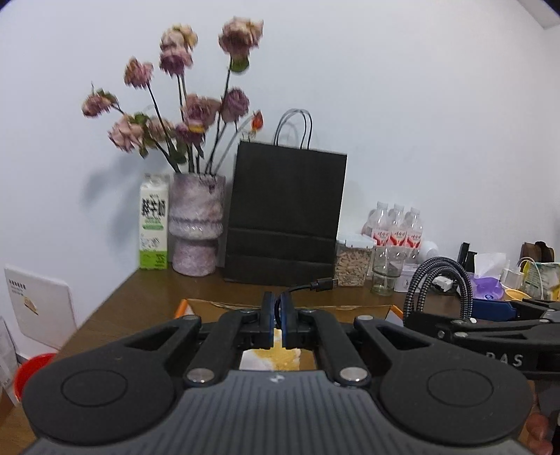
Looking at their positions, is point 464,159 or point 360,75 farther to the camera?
point 464,159

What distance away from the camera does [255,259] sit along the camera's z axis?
1.972 feet

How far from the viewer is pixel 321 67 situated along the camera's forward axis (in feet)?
2.039

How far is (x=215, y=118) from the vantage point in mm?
471

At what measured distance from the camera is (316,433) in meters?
0.040

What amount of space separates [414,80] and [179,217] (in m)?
0.804

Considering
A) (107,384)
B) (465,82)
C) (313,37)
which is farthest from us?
(465,82)

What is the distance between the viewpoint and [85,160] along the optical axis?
609mm

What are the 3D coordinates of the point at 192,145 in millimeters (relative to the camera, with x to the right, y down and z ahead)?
(-179, -186, 502)

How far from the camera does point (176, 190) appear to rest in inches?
21.89

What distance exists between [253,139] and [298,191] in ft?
0.645

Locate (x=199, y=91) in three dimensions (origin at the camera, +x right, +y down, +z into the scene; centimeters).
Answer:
(-21.3, -38.7, 60.9)

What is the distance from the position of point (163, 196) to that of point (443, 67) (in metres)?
0.986

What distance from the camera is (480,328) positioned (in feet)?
0.340

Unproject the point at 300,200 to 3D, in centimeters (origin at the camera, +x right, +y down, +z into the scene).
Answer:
(5.1, -7.7, 58.7)

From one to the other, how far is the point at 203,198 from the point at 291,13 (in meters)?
0.613

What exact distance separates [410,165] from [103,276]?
1022 millimetres

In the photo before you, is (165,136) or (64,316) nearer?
(165,136)

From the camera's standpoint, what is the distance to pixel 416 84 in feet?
2.135

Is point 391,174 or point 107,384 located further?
point 391,174

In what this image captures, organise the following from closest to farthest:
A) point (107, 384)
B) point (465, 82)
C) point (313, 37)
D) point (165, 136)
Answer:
1. point (107, 384)
2. point (165, 136)
3. point (313, 37)
4. point (465, 82)

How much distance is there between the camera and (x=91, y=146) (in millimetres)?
603

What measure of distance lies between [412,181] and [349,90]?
0.333 meters
